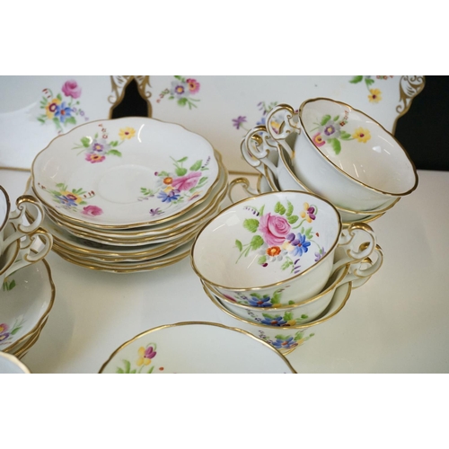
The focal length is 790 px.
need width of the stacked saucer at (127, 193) 14.1 cm
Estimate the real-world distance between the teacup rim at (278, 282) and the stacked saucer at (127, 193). 18.2 cm
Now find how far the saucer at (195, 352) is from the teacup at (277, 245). 10.8 cm
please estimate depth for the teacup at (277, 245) 55.2 cm
